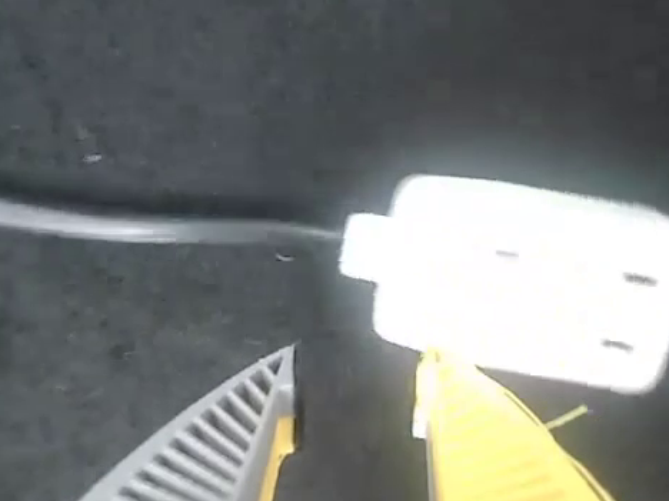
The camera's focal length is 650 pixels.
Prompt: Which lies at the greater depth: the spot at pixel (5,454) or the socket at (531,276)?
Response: The spot at pixel (5,454).

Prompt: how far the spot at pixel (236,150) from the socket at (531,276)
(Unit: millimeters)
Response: 58 millimeters.

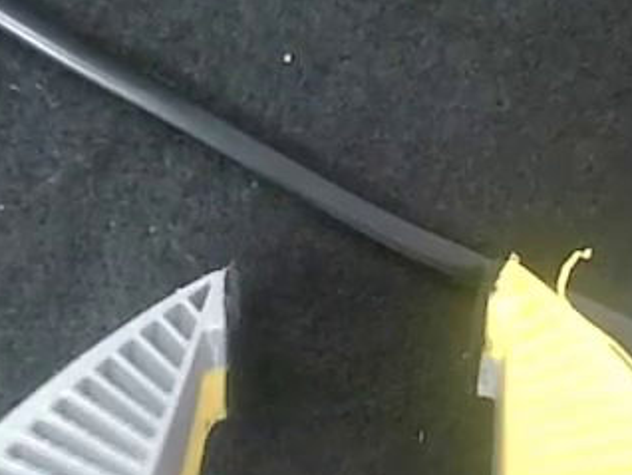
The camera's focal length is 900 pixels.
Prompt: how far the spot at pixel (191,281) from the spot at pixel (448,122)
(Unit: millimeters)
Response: 42 millimeters.

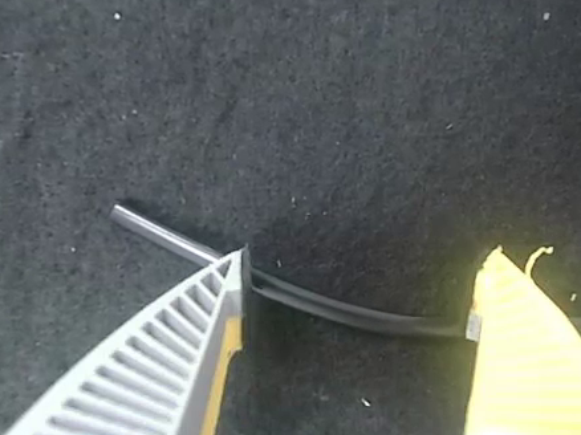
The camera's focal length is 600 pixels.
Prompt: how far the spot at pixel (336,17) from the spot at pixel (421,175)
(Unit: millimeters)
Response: 39 millimeters.

